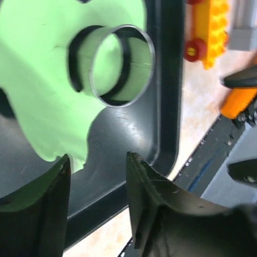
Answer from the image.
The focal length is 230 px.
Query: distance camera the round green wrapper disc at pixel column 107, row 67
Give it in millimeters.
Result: 226 mm
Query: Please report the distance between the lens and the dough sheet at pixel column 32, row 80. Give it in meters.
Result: 0.180 m
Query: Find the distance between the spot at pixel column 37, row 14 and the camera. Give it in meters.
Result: 0.167 m
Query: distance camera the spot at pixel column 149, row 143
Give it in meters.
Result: 0.321 m
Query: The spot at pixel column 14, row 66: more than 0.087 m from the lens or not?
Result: Yes
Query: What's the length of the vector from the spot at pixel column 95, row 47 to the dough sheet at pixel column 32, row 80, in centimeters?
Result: 5.8 cm
